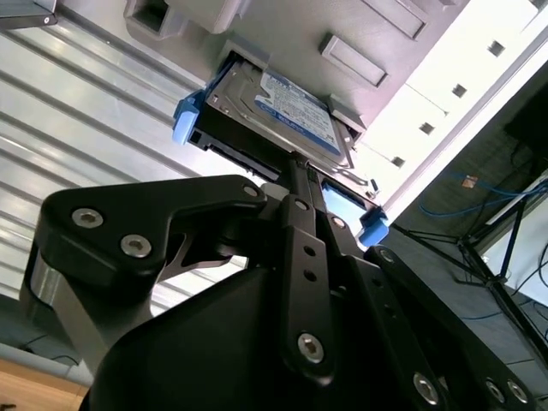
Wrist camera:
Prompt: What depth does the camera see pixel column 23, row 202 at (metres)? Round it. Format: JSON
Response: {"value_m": 0.37}

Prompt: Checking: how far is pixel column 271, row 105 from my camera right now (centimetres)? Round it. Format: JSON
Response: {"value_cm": 19}

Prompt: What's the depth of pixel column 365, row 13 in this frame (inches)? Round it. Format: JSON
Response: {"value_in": 10}

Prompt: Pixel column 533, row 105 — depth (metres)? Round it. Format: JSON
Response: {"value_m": 1.08}

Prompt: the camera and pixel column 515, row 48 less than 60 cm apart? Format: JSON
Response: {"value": true}

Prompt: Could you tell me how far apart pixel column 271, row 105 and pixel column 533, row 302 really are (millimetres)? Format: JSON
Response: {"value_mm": 1686}

